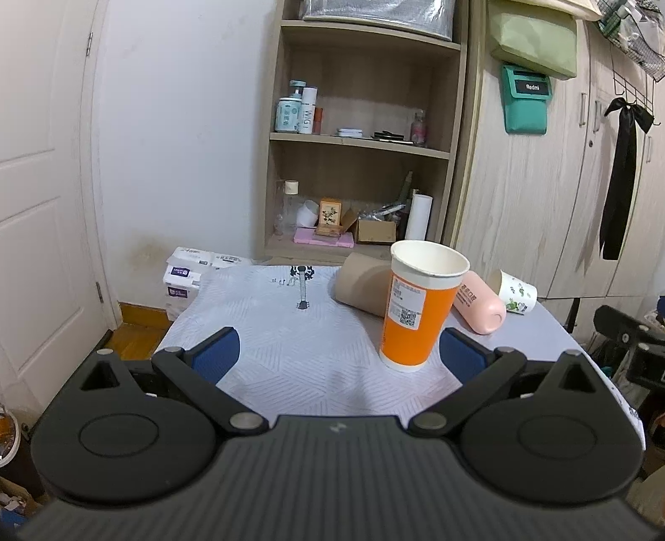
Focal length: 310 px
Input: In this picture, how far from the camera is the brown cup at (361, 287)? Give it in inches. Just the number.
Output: 16.7
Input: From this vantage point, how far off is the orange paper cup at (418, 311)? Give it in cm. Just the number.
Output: 30.0
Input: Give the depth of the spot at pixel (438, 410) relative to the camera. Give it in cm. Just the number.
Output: 6.4
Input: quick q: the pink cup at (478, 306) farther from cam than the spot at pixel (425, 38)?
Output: No
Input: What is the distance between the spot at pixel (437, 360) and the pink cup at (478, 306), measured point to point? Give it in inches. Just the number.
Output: 4.2
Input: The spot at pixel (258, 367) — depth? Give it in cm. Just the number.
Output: 32.6
